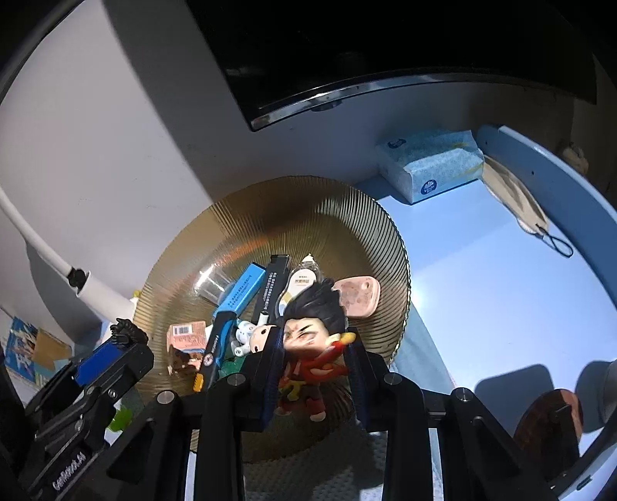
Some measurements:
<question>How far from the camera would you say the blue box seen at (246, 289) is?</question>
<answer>25.0 cm.</answer>
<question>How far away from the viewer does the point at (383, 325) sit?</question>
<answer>15.2 cm.</answer>
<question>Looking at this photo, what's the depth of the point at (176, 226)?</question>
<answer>29.3 cm.</answer>
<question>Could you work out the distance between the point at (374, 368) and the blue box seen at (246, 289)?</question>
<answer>19.0 cm.</answer>
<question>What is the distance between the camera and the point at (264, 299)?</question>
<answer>23.5 cm.</answer>
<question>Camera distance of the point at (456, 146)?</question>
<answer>23.8 cm.</answer>
